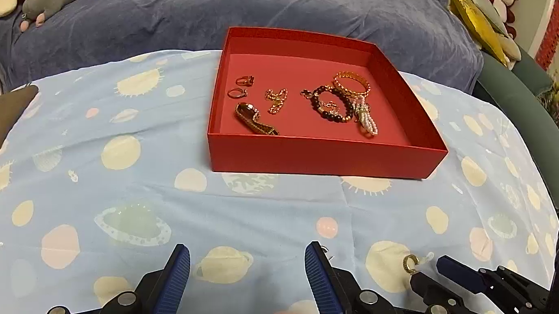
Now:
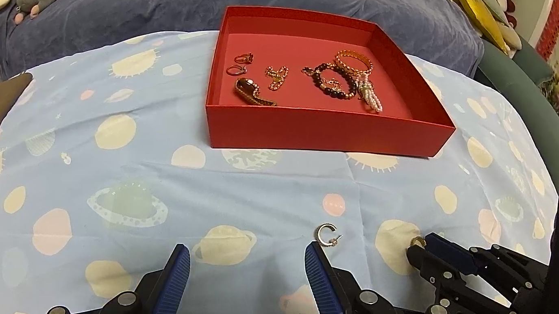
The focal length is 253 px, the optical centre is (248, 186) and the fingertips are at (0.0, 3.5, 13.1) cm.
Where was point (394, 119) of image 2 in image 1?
[388, 145]
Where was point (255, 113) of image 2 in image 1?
[255, 140]
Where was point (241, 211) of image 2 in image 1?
[239, 232]
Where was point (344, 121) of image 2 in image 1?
[340, 147]
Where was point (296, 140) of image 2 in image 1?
[293, 165]
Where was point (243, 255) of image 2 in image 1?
[240, 274]
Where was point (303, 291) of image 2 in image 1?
[296, 308]
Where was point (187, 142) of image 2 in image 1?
[189, 165]
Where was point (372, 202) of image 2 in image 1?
[364, 225]
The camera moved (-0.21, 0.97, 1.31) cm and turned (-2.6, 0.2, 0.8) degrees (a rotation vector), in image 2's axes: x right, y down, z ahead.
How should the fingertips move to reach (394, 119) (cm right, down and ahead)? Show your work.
In image 1: (388, 145)
Lens distortion: too large to triangulate
Estimated depth ≈ 18.2 cm
Right of the camera ≈ 12.4 cm
Down from the camera ≈ -5.7 cm
From the fingertips = (right, down, depth) - fingertips = (12.4, -5.7, 18.2) - (0.0, 3.5, 13.1) = (12.4, -9.2, 5.1) cm
If I closed now, would that point be between the fingertips? no
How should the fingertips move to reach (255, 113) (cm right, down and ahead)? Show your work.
In image 1: (255, 140)
Lens distortion: too large to triangulate
Estimated depth ≈ 18.4 cm
Right of the camera ≈ 0.5 cm
Down from the camera ≈ -5.5 cm
From the fingertips = (right, down, depth) - fingertips = (0.5, -5.5, 18.4) - (0.0, 3.5, 13.1) = (0.5, -9.0, 5.3) cm
If I closed now, would that point be between the fingertips? no
